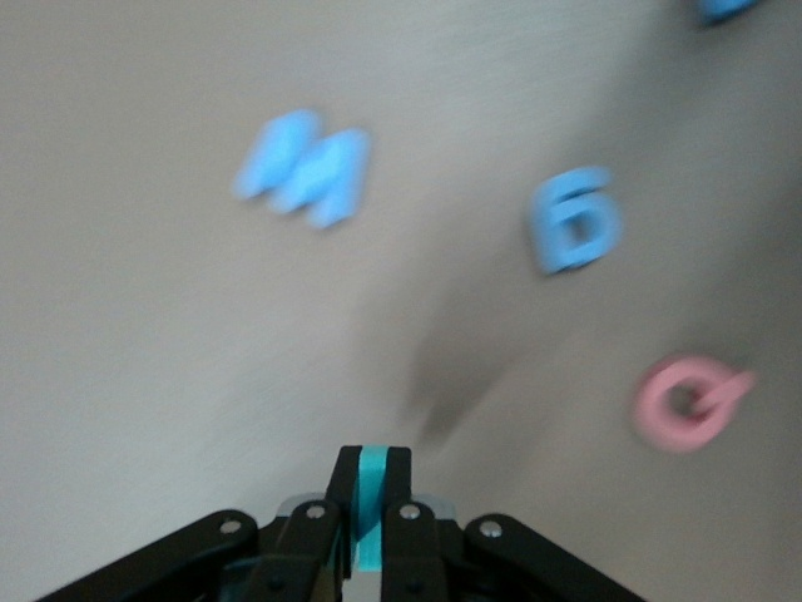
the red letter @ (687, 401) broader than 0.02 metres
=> Yep
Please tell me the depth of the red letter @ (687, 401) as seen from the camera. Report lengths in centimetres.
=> ~18 centimetres
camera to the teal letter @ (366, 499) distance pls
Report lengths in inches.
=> ~5 inches
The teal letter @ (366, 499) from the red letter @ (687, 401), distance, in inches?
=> ~5 inches
